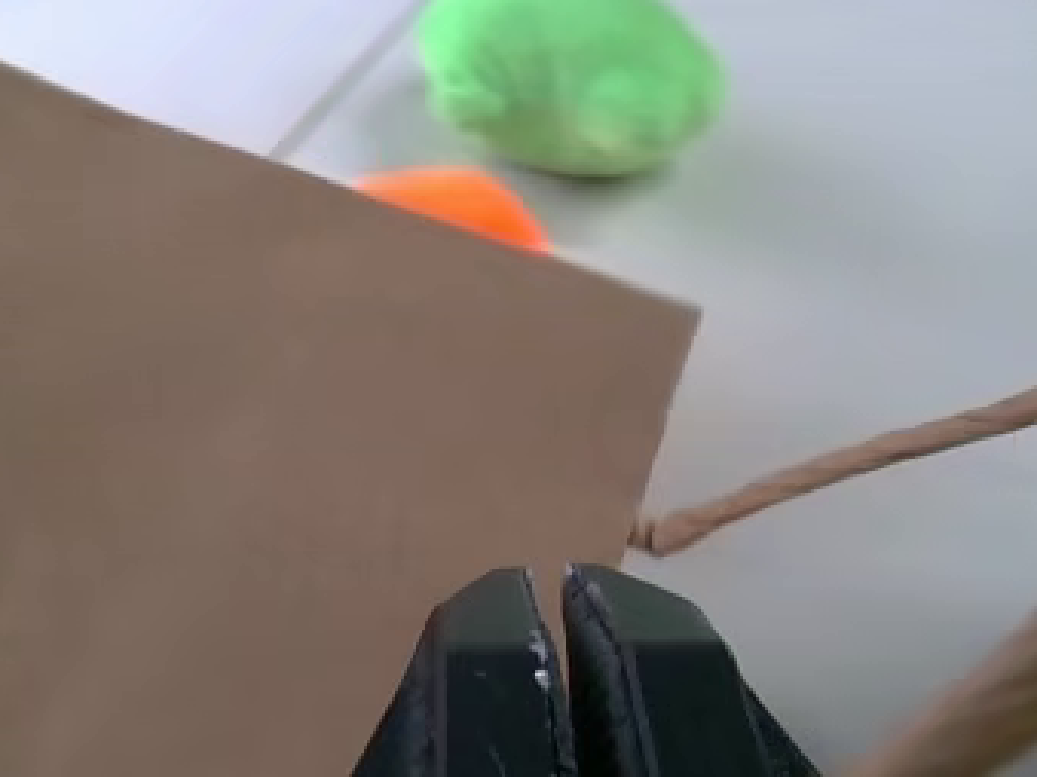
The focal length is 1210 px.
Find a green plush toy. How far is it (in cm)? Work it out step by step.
Location: (558, 59)
Edge pixels: (426, 68), (720, 68)
Size in pixels = 720 - 426 = 294 px
Real size ≈ 8.9 cm
Distance = focal length × real size / size in pixels = 1210 × 8.9 / 294 = 36.6 cm
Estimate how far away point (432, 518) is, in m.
0.149
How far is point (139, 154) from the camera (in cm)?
19.5
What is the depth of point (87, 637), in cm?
13.1
